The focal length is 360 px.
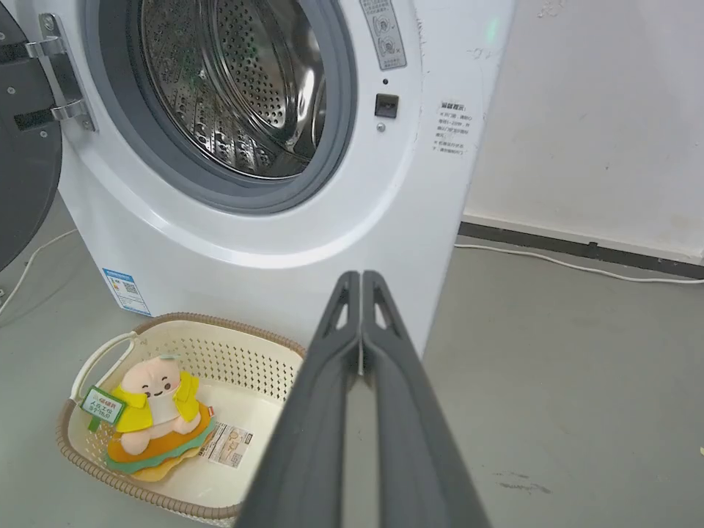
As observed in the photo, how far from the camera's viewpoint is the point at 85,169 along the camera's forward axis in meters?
0.507

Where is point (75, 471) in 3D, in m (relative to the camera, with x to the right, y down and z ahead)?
(-0.415, 0.312, 0.523)

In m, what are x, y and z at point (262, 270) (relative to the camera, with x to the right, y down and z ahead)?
(-0.133, 0.010, 0.532)

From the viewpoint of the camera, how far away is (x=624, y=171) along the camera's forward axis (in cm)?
79.7

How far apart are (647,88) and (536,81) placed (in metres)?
0.212

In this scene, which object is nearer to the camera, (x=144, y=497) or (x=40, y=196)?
(x=144, y=497)

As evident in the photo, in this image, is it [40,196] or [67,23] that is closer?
[67,23]

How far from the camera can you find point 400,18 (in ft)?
1.005

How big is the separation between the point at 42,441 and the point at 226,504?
329 millimetres

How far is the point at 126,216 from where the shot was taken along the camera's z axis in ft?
1.787

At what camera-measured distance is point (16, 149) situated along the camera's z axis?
418 millimetres

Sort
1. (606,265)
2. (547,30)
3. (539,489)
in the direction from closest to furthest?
(539,489)
(547,30)
(606,265)

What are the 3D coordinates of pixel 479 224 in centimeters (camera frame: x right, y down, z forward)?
(34.6, -10.7, 97.4)

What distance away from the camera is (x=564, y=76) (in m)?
0.723

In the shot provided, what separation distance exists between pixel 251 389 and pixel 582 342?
668 mm

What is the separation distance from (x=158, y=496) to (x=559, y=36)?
0.982m

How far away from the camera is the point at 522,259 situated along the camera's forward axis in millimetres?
946

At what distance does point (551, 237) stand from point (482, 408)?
53.0 cm

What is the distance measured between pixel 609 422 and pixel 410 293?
45.6 cm

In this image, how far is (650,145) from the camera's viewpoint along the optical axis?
751mm

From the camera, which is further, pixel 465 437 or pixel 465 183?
pixel 465 437

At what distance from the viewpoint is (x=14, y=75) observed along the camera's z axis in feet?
1.269

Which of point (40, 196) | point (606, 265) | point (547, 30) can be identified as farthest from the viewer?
point (606, 265)
